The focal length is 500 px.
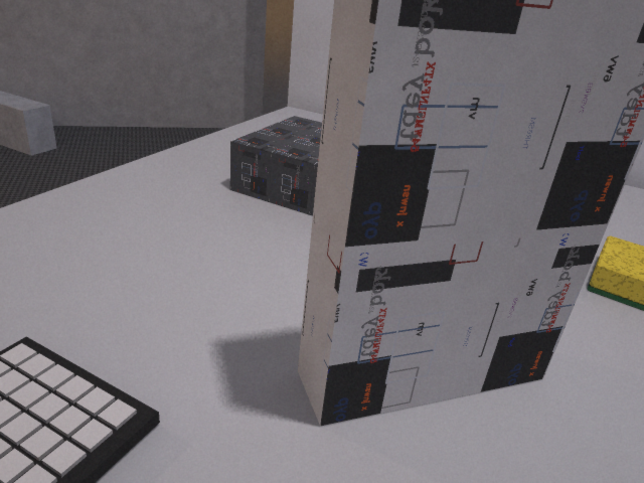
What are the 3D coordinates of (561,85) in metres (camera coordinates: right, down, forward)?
(0.128, -0.083, 0.269)

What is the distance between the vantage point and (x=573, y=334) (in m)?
0.46

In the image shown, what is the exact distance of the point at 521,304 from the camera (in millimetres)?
350

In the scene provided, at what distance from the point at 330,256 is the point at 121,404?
0.17 meters

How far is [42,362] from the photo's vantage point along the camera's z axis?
347mm

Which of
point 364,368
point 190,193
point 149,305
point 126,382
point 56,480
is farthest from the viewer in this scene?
point 190,193

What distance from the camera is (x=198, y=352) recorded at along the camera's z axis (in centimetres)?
39.5

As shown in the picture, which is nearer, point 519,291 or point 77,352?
point 519,291

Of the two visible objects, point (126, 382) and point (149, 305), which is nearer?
point (126, 382)

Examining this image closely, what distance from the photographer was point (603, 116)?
28.9cm

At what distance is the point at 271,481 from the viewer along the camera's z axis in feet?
1.00

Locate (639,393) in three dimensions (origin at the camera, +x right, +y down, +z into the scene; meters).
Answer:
(0.253, 0.122, 0.403)

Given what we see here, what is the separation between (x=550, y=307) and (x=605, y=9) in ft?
0.65

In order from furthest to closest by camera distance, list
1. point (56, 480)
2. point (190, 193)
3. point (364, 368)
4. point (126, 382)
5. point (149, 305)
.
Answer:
point (190, 193) → point (149, 305) → point (126, 382) → point (364, 368) → point (56, 480)

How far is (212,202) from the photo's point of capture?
24.82 inches

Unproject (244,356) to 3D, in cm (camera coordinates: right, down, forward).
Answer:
(-6.1, 9.0, 39.6)

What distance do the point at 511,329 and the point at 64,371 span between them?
311 mm

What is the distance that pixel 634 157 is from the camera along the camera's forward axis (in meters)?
0.32

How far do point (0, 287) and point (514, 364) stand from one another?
1.428 ft

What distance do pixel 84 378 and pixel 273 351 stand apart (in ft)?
0.45

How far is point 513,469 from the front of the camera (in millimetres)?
329

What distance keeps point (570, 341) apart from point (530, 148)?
0.25 metres
